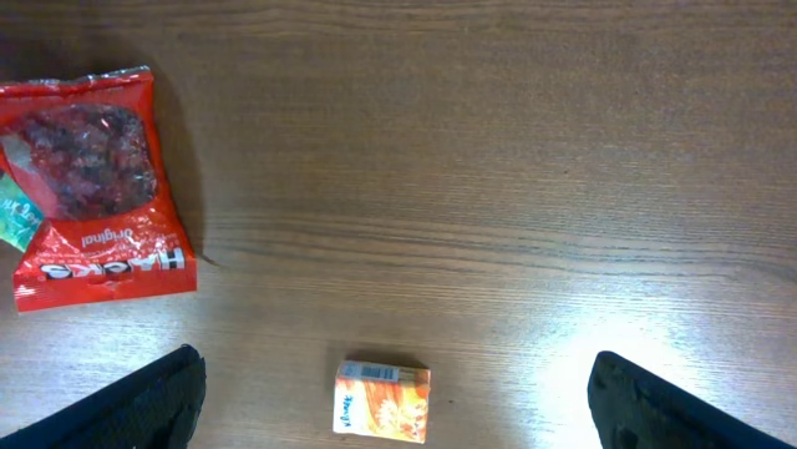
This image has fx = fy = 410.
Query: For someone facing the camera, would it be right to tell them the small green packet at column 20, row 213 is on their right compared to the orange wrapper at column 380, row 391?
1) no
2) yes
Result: 2) yes
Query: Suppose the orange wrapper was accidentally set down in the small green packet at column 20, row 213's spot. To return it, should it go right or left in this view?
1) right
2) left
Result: 1) right
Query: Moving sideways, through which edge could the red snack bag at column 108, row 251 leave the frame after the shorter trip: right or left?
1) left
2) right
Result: 1) left
